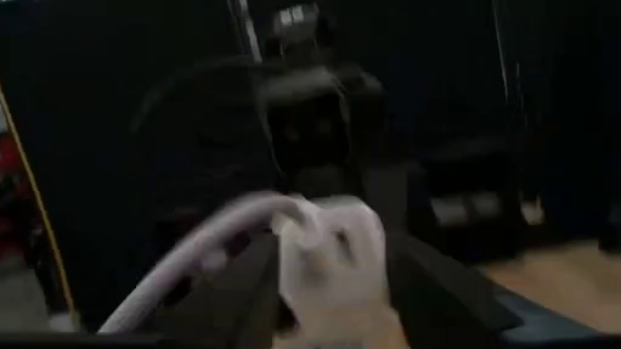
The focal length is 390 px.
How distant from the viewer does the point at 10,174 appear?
2386 millimetres

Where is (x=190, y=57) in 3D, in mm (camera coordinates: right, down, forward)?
(-397, -384, 1283)

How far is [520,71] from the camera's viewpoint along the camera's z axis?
55.90 inches

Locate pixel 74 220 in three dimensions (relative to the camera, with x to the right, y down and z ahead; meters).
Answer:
(-0.798, 0.156, 1.290)

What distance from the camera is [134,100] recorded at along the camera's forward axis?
127.3 cm

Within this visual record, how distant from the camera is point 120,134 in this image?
127.6 centimetres

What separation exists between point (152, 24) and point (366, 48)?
2.328 feet

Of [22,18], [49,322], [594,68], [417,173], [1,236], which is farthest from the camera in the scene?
[1,236]

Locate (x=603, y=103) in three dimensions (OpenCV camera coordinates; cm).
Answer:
(42.9, -10.3, 59.0)

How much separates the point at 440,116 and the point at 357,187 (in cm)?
127.2

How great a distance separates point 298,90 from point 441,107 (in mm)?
1285

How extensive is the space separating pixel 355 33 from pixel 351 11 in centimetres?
7.2

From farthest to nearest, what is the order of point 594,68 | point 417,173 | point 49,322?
point 49,322 > point 594,68 > point 417,173

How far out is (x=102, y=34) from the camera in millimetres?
1247

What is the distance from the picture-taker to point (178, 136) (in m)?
1.289

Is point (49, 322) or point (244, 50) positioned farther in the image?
point (49, 322)

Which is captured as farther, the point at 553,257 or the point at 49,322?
the point at 49,322

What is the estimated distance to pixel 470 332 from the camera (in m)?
0.064

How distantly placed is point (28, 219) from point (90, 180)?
1.616 meters

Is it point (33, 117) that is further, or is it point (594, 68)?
point (33, 117)

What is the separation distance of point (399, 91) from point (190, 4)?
75.4 cm

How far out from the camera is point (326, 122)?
213 millimetres

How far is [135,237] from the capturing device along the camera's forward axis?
130.4 centimetres
